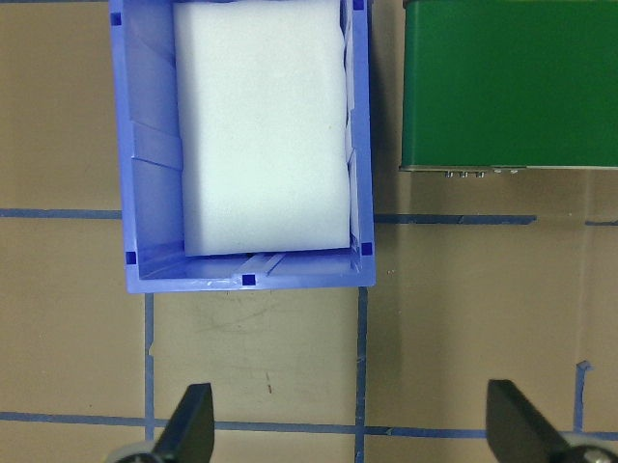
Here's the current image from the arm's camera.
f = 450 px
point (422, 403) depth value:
19.6 inches
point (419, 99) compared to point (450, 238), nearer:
point (419, 99)
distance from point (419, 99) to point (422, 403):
12.8 inches
